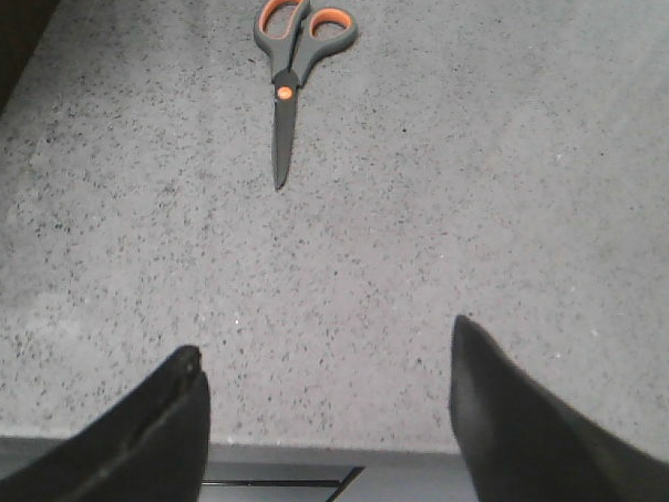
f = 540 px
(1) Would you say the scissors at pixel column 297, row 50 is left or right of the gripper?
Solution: Left, that's it.
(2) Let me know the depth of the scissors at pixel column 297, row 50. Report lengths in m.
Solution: Roughly 0.412 m.
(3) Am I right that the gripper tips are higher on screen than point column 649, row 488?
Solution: Yes.
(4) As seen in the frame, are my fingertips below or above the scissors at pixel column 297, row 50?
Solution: The fingertips appear below the scissors at pixel column 297, row 50 in the frame.
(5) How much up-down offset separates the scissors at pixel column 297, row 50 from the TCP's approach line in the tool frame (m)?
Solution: You need 0.054 m up.
